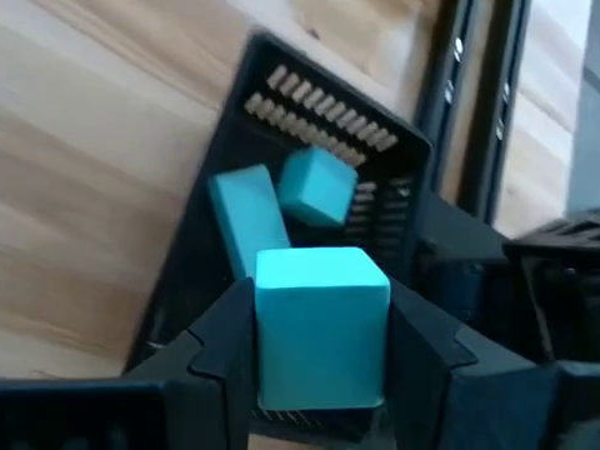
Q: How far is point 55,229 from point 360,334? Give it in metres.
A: About 0.151 metres.
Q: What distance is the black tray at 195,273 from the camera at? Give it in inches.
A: About 7.9 inches.
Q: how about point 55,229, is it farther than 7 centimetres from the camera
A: Yes.
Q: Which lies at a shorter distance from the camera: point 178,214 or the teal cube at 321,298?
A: The teal cube at 321,298.
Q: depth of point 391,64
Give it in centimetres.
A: About 28.8 centimetres.
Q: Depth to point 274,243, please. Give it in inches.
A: About 8.1 inches.
